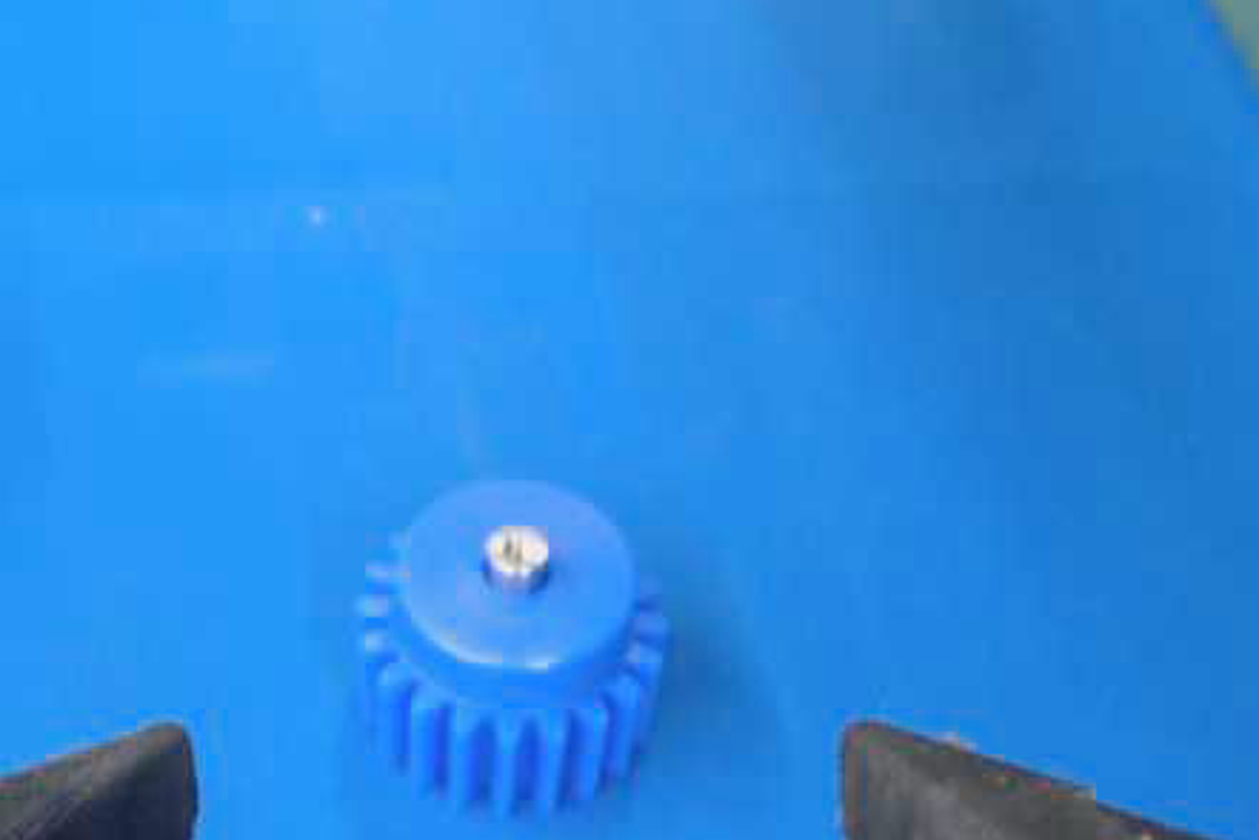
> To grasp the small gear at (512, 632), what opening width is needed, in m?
Something like 0.063 meters.
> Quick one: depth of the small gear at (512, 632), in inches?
Looks like 14.2 inches.
